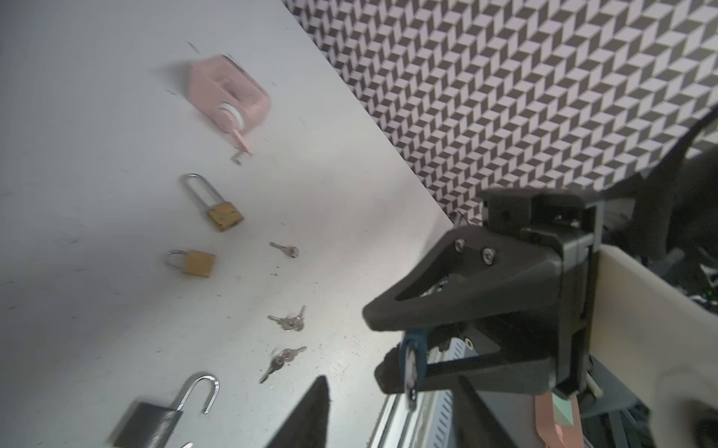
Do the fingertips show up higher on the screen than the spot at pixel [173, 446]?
Yes.
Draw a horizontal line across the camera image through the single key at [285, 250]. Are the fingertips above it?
No.
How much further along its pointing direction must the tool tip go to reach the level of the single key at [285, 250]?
That'd be 24.4 centimetres.
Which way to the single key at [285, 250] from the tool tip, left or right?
Should be left.
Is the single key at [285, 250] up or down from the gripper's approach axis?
Go down.
